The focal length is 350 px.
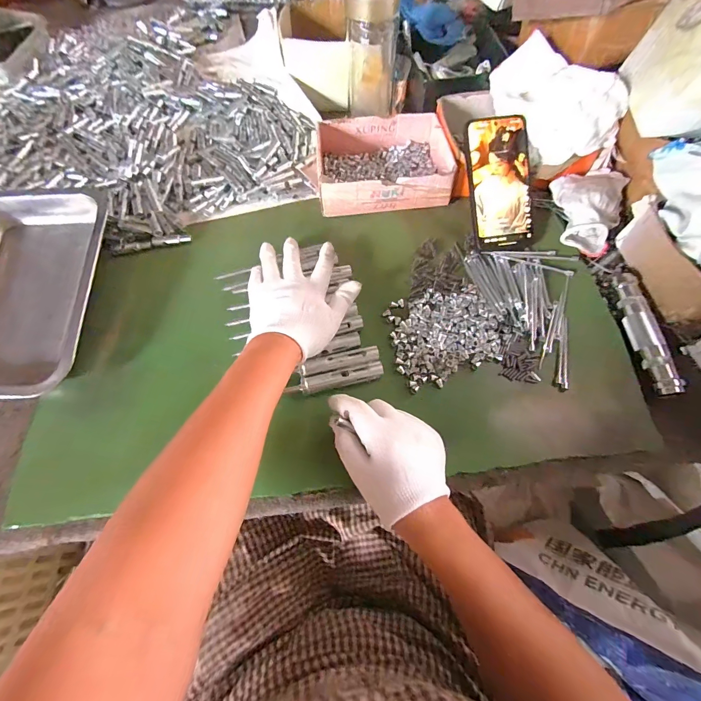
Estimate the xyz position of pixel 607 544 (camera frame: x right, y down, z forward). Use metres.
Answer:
(0.351, 0.266, 0.473)

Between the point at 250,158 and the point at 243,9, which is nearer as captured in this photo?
the point at 250,158

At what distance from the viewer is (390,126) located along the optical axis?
1.642 ft

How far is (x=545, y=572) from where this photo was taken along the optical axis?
1.495ft

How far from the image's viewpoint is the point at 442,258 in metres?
0.44

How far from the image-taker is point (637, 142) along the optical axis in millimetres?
411

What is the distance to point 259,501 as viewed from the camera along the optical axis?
0.33 m

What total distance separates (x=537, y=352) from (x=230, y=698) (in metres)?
0.46

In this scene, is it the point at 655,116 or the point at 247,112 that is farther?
the point at 247,112

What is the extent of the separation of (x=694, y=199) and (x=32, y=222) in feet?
2.45

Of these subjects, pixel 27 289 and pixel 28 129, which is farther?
pixel 28 129

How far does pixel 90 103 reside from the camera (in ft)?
1.87

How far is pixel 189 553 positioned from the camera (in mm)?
229

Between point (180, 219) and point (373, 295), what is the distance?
0.29 metres

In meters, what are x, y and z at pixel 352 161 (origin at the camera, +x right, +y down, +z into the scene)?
(0.003, -0.281, 0.516)

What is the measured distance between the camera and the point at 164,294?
0.43m

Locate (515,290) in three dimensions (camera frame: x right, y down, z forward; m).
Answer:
(0.197, -0.071, 0.413)

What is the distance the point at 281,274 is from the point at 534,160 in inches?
14.00

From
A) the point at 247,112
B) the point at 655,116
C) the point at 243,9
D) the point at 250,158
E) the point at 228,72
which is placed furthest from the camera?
the point at 243,9

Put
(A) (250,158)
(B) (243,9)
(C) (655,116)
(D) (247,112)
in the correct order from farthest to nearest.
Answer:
(B) (243,9) → (D) (247,112) → (A) (250,158) → (C) (655,116)

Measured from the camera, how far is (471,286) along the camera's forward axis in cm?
41.8

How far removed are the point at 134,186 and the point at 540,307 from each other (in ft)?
1.79

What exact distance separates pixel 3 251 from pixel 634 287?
30.12 inches
